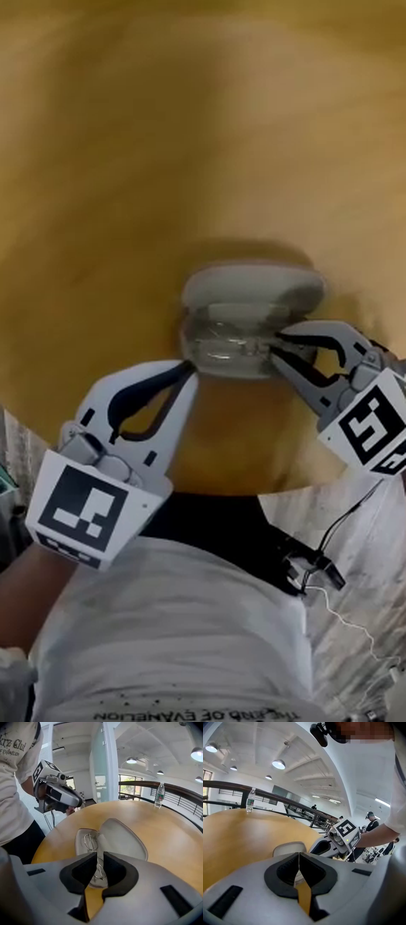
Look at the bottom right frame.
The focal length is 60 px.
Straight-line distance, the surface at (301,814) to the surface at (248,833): 5.18 metres.
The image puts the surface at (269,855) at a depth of 0.19 metres.
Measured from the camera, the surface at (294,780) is 5.31 metres away.
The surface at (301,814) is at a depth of 5.34 metres.
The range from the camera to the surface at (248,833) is 0.22 metres.
